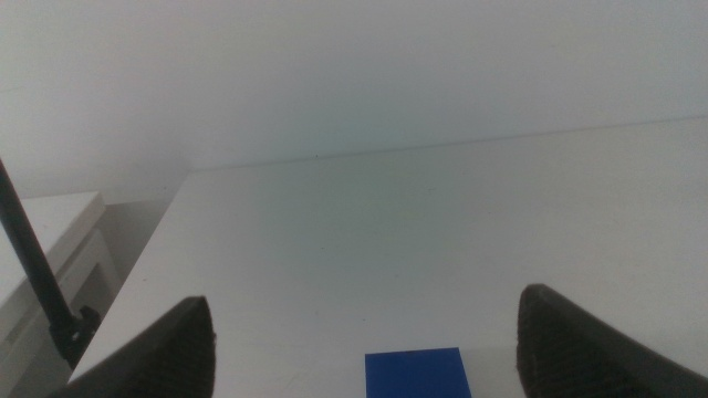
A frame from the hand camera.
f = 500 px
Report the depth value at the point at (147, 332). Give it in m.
approximately 0.098m
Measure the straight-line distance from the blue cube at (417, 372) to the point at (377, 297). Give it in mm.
approximately 136mm
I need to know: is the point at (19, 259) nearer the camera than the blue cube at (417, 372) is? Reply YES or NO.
NO
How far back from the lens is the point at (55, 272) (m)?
approximately 0.514m
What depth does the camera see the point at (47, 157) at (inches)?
approximately 24.7in
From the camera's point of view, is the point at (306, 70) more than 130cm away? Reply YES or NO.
NO
